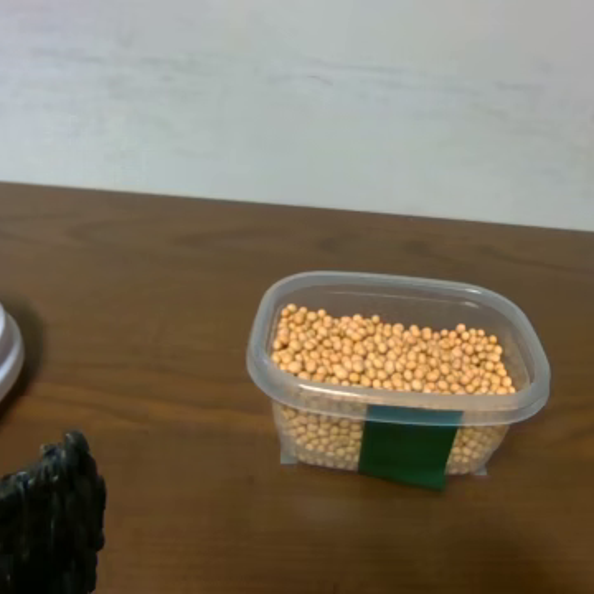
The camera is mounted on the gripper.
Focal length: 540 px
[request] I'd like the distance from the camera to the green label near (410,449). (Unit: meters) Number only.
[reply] 0.278
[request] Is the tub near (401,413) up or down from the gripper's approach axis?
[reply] down
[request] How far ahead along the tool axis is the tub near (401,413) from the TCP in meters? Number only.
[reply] 0.136
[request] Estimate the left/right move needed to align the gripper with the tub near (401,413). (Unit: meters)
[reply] 0.022 to the right
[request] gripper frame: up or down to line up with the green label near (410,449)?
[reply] down
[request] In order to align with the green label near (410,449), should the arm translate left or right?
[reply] right
